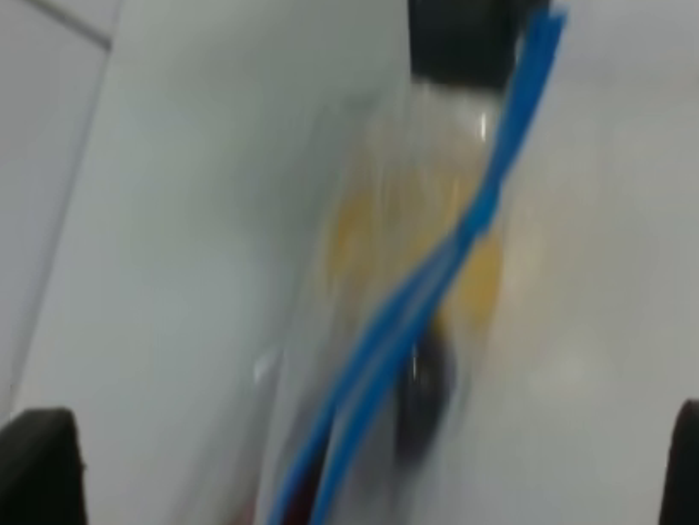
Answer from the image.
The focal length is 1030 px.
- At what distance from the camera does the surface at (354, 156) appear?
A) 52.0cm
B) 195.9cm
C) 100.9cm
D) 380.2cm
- A
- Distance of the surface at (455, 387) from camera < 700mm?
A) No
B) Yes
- B
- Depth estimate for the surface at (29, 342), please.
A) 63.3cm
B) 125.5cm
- A
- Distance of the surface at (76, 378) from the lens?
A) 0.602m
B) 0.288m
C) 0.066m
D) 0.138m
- A
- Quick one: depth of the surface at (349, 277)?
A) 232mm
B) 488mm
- B
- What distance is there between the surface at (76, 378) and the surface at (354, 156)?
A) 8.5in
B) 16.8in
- A
